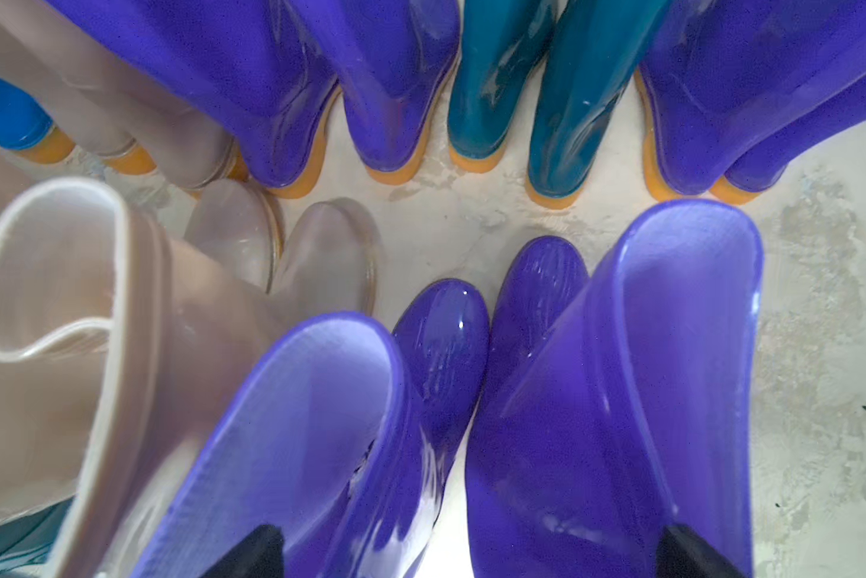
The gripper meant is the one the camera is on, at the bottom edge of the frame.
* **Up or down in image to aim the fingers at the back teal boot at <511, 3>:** up
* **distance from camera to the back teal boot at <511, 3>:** 230 mm
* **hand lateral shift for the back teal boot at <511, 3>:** 20 mm to the right
